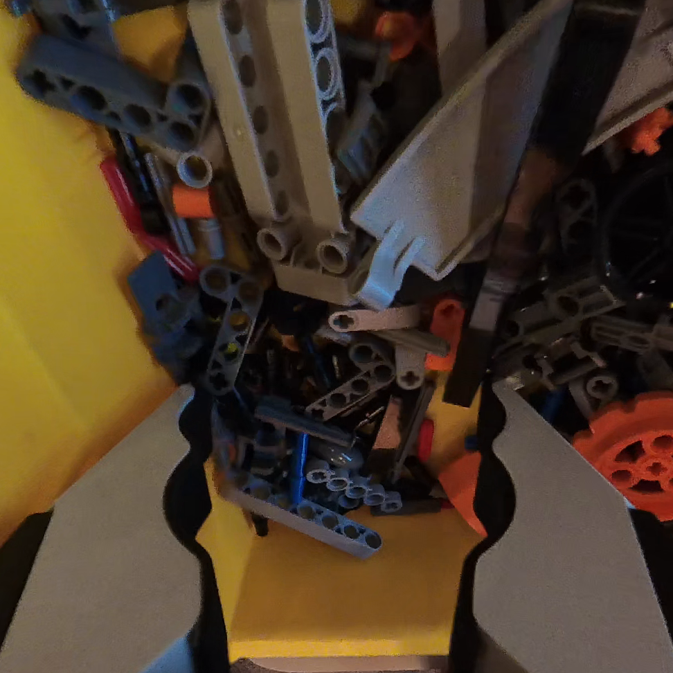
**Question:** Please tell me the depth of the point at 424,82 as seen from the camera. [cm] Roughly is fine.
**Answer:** About 11 cm.

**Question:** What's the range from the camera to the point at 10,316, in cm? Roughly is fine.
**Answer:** Roughly 10 cm from the viewpoint.

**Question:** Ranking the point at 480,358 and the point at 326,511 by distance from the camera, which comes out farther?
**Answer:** The point at 326,511 is the more distant one.

